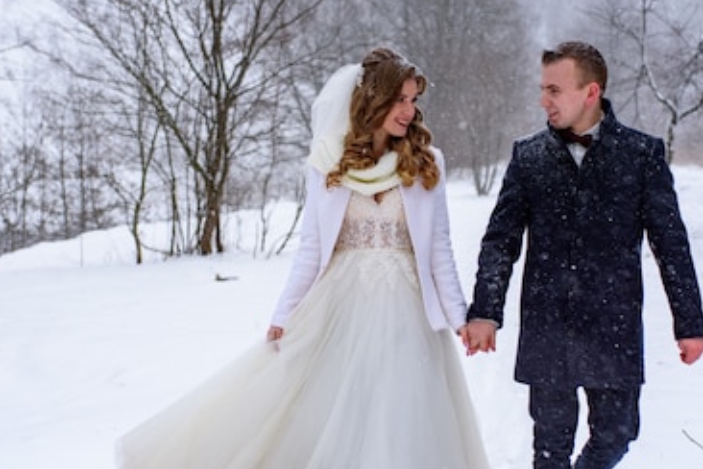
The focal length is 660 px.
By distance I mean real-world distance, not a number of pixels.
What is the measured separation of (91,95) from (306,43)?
3.89 meters

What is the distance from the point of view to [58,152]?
62.5 feet

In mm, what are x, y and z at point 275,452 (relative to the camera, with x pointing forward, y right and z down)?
(2759, -321, 925)

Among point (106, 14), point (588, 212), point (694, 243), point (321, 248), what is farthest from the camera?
point (694, 243)

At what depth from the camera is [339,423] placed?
265 centimetres

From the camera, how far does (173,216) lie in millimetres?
11654

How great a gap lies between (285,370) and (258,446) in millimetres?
333

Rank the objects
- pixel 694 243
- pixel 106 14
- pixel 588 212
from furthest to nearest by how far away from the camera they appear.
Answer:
pixel 694 243
pixel 106 14
pixel 588 212

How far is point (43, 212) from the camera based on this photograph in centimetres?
1847

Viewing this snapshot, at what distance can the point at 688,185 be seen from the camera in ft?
75.0

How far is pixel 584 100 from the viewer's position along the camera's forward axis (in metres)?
2.49

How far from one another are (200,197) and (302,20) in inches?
137

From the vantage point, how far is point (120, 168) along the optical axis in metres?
13.2

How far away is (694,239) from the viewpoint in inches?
534

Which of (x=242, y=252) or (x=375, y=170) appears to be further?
(x=242, y=252)

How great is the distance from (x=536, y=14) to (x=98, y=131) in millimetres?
41844

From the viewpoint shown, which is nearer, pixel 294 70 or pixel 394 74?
pixel 394 74

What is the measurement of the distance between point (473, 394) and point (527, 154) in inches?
106

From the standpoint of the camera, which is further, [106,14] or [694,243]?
[694,243]

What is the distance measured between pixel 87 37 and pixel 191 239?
389 cm

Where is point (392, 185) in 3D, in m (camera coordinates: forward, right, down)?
(2.83, 0.18, -0.21)

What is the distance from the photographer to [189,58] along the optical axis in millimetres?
10636

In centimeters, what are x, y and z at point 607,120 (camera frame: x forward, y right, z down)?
(253, 99, -44)
